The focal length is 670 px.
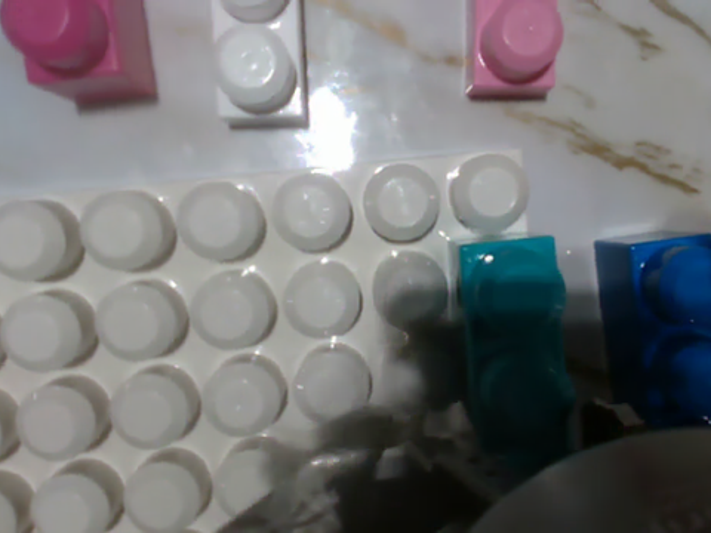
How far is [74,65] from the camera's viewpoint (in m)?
0.23

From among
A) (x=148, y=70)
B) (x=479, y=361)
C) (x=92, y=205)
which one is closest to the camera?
(x=479, y=361)

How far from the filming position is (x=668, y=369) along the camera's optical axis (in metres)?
0.23

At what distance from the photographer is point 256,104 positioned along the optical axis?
9.36 inches

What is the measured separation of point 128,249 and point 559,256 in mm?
165

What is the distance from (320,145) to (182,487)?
5.45 inches

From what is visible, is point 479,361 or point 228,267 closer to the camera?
point 479,361

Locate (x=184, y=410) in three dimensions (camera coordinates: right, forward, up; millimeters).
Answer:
(-61, 245, -52)

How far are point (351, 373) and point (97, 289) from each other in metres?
0.10

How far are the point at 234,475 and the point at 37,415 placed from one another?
71 millimetres

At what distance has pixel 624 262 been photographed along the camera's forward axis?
242 millimetres

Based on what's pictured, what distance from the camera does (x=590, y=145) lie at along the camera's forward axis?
26.9cm

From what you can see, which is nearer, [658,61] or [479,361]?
[479,361]

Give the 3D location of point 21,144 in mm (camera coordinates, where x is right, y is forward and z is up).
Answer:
(-127, 269, 47)

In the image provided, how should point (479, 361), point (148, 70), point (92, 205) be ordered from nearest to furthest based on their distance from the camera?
point (479, 361), point (92, 205), point (148, 70)

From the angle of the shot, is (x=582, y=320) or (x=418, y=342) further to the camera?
(x=582, y=320)

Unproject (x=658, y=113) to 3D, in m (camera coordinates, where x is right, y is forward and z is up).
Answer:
(0.124, 0.268, 0.063)

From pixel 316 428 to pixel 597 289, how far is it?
12.8 centimetres

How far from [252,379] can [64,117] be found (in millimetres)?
125

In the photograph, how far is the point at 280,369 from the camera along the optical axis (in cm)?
25.4

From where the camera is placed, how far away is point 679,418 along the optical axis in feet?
0.77

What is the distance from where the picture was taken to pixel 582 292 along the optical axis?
0.896 feet

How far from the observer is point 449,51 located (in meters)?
0.27
